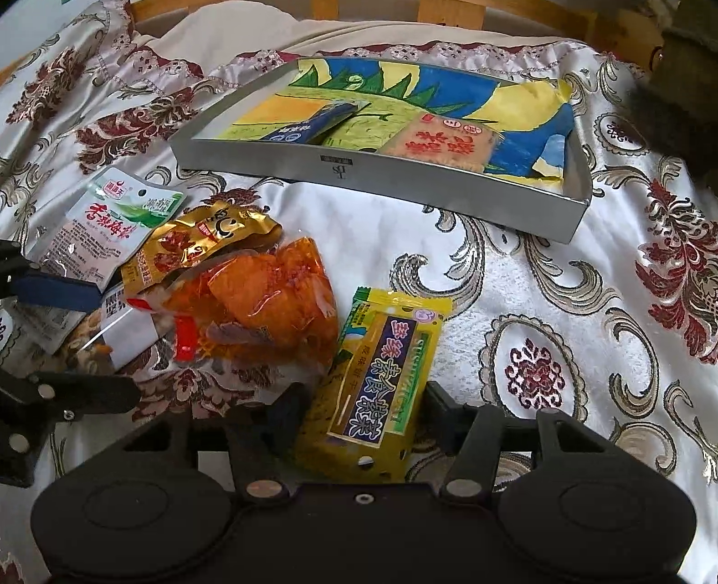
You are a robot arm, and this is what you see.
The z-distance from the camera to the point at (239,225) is 20.5 cm.
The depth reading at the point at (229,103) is 32.6 cm.
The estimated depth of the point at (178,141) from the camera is 26.5 cm.
